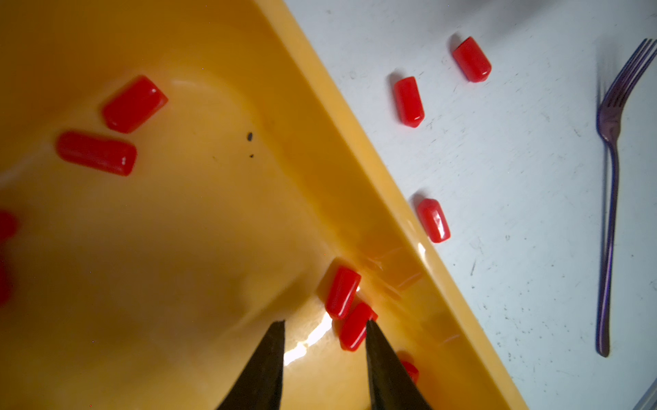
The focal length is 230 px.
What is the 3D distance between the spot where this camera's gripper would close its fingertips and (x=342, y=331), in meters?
0.033

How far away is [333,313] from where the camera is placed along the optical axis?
117 mm

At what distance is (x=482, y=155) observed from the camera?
0.473 ft

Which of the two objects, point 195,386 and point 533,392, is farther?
point 533,392

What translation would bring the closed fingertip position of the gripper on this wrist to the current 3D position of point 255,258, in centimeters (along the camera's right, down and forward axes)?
(-3.4, -2.4, 1.8)

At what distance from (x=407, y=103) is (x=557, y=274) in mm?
164

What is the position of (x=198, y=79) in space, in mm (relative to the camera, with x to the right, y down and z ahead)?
(-57, -51, 103)

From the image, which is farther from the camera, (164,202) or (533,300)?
(533,300)

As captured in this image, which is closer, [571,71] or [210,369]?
[210,369]

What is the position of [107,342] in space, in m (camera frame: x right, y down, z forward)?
(-0.095, 0.058, 0.100)

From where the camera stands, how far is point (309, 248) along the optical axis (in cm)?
11.9

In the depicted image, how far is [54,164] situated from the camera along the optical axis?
0.307 feet

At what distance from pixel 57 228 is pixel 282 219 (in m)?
0.091

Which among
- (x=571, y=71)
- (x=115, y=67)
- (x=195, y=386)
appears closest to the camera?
(x=115, y=67)

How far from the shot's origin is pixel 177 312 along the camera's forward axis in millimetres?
106

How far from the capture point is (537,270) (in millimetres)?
161

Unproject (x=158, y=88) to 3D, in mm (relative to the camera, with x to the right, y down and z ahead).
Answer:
(-70, -44, 96)

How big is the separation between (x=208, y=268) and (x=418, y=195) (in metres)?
0.117

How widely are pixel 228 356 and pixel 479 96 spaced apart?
0.641 ft

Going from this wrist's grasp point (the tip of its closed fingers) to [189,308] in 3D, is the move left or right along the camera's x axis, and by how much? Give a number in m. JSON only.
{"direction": "left", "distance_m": 0.063}

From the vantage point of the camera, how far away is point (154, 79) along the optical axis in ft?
0.325

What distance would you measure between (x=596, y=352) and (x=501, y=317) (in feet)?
0.346

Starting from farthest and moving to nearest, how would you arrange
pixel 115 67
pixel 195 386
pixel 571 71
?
pixel 571 71
pixel 195 386
pixel 115 67

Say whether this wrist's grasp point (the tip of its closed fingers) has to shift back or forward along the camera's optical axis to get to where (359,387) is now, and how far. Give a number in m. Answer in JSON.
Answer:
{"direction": "forward", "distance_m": 0.035}

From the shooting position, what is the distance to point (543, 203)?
0.158 meters

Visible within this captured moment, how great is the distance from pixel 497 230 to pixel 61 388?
23.7 cm

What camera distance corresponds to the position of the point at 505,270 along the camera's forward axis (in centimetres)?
15.4
